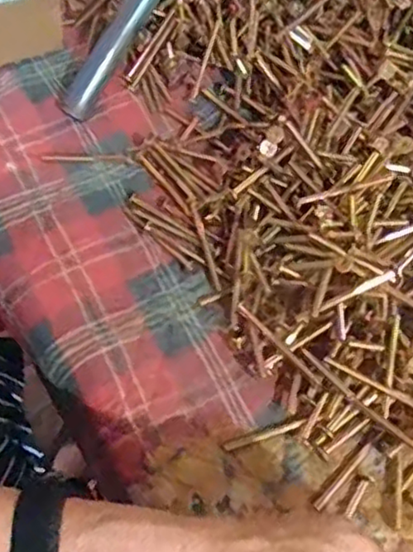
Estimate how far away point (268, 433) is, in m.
0.40
